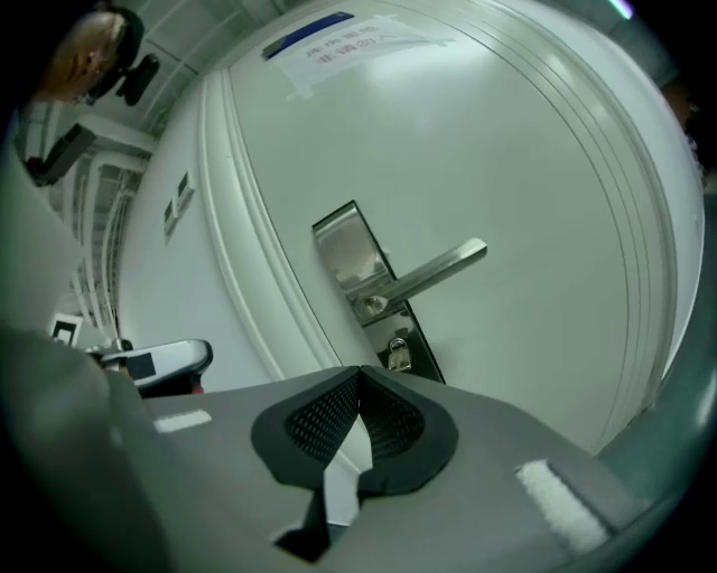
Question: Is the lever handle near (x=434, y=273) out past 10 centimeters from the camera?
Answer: yes

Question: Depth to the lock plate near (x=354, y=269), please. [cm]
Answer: Roughly 21.0 centimeters.

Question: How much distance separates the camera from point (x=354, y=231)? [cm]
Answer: That's 20.3 centimeters.

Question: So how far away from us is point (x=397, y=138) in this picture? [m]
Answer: 0.178 meters from the camera.

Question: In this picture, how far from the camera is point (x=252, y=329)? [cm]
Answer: I'd say 23.5 centimeters.

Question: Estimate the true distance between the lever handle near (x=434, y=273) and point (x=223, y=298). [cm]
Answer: Roughly 36.2 centimeters.

